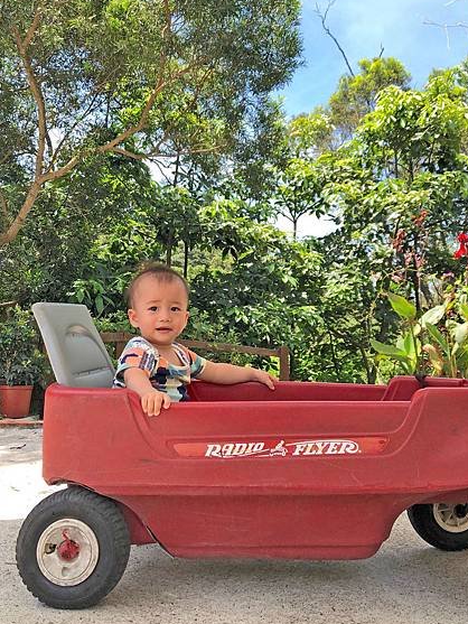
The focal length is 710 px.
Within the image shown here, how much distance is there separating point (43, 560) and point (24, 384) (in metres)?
4.58

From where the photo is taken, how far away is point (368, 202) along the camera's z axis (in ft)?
23.4

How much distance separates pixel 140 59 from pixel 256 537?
14.9 feet

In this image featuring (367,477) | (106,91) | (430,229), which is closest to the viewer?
(367,477)

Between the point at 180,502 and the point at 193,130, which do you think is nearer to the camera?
the point at 180,502

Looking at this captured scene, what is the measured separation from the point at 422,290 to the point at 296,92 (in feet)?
7.54

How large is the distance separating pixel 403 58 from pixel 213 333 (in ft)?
23.0

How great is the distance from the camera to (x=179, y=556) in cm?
179

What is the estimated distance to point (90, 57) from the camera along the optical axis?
5.74m

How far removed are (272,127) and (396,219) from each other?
1.54 metres

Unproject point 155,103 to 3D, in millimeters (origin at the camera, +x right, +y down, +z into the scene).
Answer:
(-734, -1935, 6567)

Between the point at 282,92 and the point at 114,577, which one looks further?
the point at 282,92

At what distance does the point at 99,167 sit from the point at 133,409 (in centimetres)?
472

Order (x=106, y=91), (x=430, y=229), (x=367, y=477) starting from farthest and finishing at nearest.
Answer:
(x=430, y=229) → (x=106, y=91) → (x=367, y=477)

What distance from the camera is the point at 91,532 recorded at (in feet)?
5.64

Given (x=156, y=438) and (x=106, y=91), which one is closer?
(x=156, y=438)

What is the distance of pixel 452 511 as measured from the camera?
2201 mm

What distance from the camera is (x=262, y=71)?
6047 mm

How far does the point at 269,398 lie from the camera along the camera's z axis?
2266 millimetres

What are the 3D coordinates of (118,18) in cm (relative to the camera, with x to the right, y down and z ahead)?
(-92, -233, 560)

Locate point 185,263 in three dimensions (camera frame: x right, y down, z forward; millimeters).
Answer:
(-479, -474, 6974)

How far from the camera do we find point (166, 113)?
6600 millimetres

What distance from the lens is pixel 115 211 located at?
633cm
